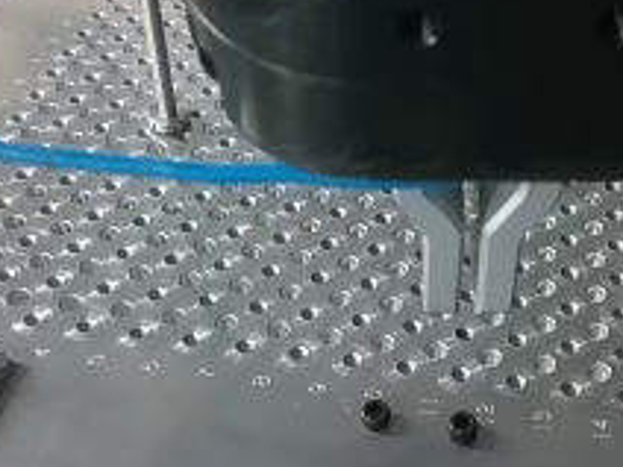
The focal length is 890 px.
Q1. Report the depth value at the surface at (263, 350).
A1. 33.2 centimeters.

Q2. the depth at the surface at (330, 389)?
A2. 31.8 centimeters.

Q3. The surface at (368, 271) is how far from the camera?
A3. 36.1 centimeters.

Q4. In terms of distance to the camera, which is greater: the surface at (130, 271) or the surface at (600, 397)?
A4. The surface at (130, 271).

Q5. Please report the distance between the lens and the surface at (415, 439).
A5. 30.1 centimeters.

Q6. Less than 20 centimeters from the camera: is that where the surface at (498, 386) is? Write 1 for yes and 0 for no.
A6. 0

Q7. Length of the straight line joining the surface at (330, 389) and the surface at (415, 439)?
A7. 3.6 centimeters.

